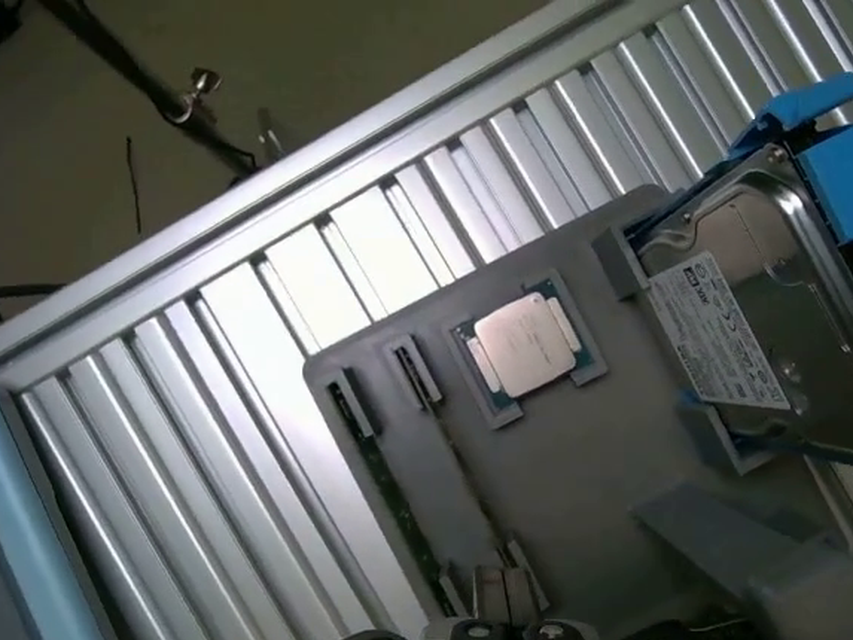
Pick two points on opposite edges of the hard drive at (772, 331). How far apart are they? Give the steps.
Physical size ≈ 9.6 cm
Edge pixels: (701, 191), (835, 456)
Size in pixels = sqrt((835 - 701)^2 + (456 - 191)^2) = 297 px
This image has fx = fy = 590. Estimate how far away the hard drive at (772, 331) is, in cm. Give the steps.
Distance = focal length * physical size / size in pixels = 590 * 9.6 / 297 = 19.1 cm
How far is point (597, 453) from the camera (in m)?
0.296
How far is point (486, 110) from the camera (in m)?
0.306
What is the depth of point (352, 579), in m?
0.303
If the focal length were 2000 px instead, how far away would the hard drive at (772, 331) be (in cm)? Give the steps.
Distance = focal length * physical size / size in pixels = 2000 * 9.6 / 297 = 64.6 cm
